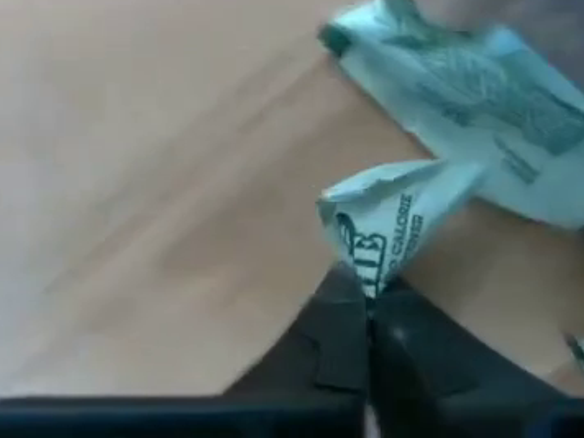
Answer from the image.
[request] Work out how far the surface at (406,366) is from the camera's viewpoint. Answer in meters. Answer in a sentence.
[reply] In this image, the depth of the surface at (406,366) is roughly 0.073 m.
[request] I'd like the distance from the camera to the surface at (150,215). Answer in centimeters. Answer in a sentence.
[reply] The camera is separated from the surface at (150,215) by 11.0 cm.
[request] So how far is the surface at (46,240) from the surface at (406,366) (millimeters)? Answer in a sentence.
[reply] The real-world distance between the surface at (46,240) and the surface at (406,366) is approximately 78 mm.
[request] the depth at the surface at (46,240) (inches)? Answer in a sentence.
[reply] The distance between the lens and the surface at (46,240) is 4.4 in.
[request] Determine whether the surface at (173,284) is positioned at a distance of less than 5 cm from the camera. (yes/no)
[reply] No.
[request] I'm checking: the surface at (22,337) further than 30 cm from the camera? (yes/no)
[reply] No.
